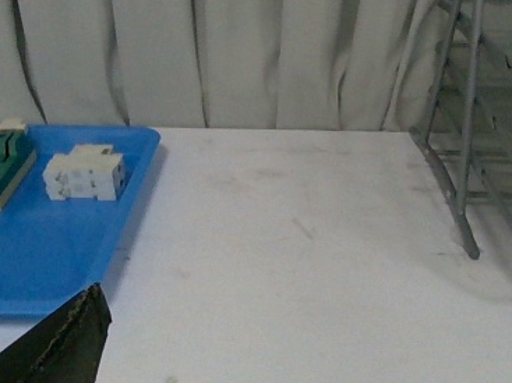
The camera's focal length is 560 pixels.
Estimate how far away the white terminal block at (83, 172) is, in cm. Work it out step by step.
Physical span: about 8.4 cm
Edge pixels: (43, 172), (124, 172)
Span in pixels = 124 - 43 = 81 px
Depth = focal length * physical span / span in pixels = 560 * 8.4 / 81 = 58.1 cm
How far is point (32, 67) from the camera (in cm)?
70.2
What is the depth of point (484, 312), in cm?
47.1
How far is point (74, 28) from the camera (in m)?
0.669
